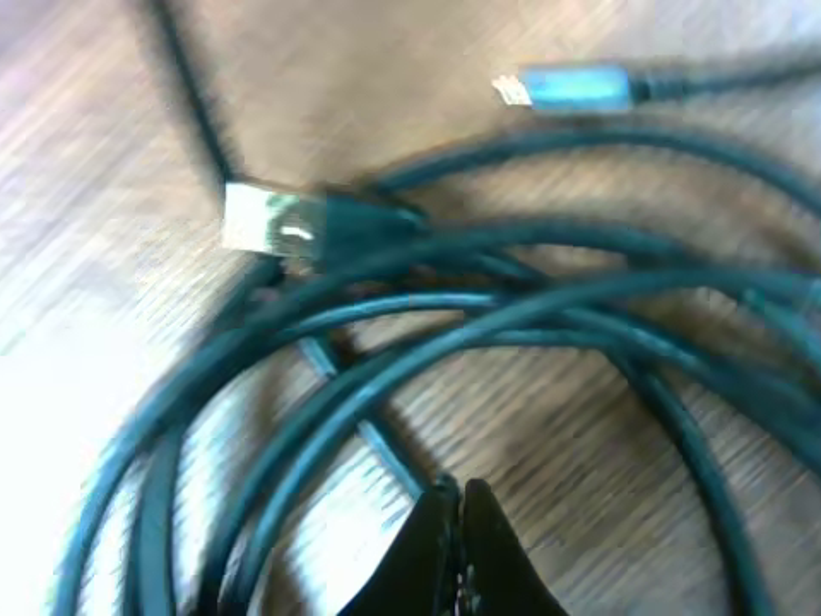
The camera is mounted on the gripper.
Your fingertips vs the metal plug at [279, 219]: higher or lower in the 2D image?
lower
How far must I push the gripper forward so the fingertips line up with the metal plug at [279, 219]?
0.024 metres
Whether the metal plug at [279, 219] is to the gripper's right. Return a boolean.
false
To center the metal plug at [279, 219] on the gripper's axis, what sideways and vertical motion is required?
0.032 metres left, then 0.043 metres up
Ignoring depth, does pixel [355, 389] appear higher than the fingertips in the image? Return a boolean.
true
